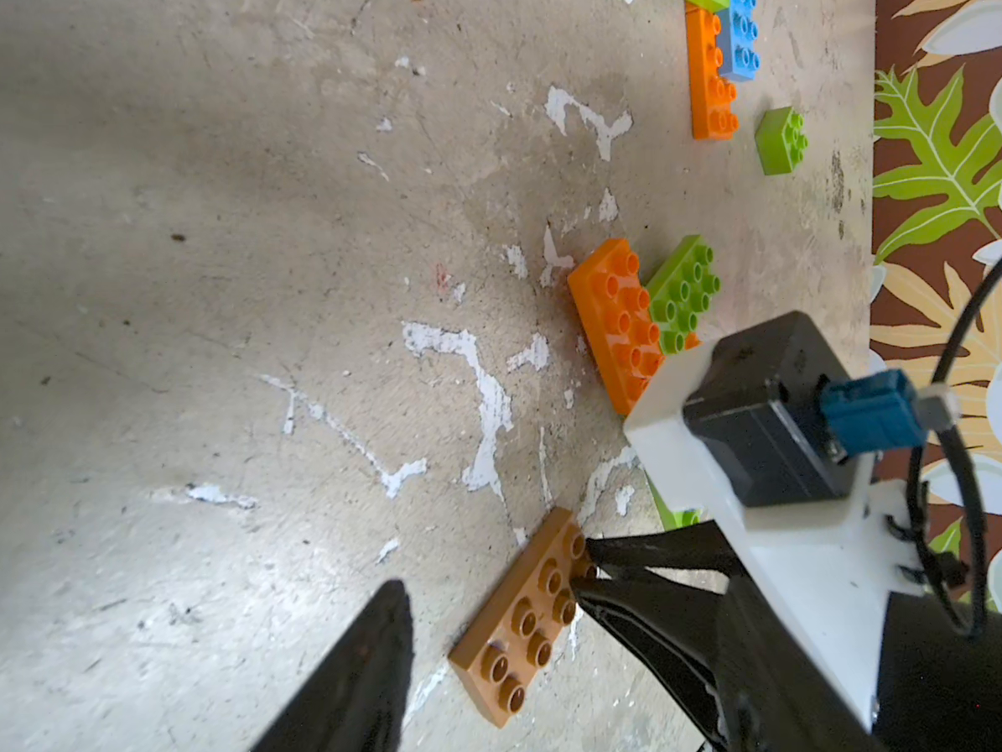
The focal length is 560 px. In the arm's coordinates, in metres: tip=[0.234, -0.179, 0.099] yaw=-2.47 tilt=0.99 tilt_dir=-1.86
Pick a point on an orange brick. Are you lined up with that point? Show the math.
Orange brick: pixel (615, 321)
Where the gripper would land, going straight down: (312, 505)
Error right in the image ~ 0.108 m
Error up in the image ~ 0.044 m
Image right, in the arm's axes = (cos(yaw), sin(yaw)) = (cos(-2.47), sin(-2.47)) = (-0.783, -0.622)
Image up, in the arm's axes = (-sin(yaw), cos(yaw)) = (0.622, -0.783)
Move = error right * image right + error up * image up = 0.108 * (-0.783, -0.622) + 0.044 * (0.622, -0.783) = (-0.057, -0.102) m
Target = tip + move = (0.234, -0.179) + (-0.057, -0.102) = (0.177, -0.281) m
Distance to move = sqrt((-0.057)**2 + (-0.102)**2) = 0.117 m
Lined up (within 0.02 m)? 0.117 >= 0.02, so no
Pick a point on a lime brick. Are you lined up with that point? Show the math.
Lime brick: pixel (683, 285)
Where the gripper would land, going straight down: (312, 505)
Error right in the image ~ 0.163 m
Error up in the image ~ 0.059 m
Image right, in the arm's axes = (cos(yaw), sin(yaw)) = (cos(-2.47), sin(-2.47)) = (-0.783, -0.622)
Image up, in the arm's axes = (-sin(yaw), cos(yaw)) = (0.622, -0.783)
Move = error right * image right + error up * image up = 0.163 * (-0.783, -0.622) + 0.059 * (0.622, -0.783) = (-0.091, -0.148) m
Target = tip + move = (0.234, -0.179) + (-0.091, -0.148) = (0.143, -0.327) m
Distance to move = sqrt((-0.091)**2 + (-0.148)**2) = 0.174 m
Lined up (within 0.02 m)? 0.174 >= 0.02, so no
